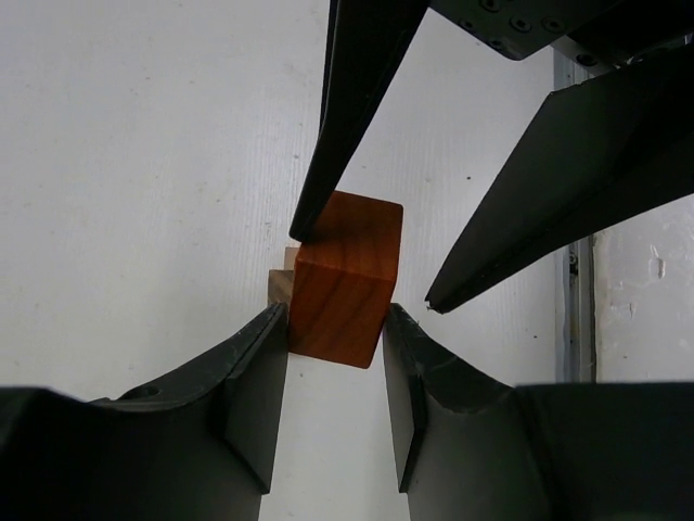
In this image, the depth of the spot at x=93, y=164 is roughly 39.5 cm.
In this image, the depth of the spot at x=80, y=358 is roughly 36.5 cm.
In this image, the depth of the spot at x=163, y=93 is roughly 40.6 cm.
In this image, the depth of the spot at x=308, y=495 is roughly 34.4 cm.
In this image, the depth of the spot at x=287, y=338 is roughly 14.1 cm.
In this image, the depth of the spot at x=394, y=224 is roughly 14.2 cm.
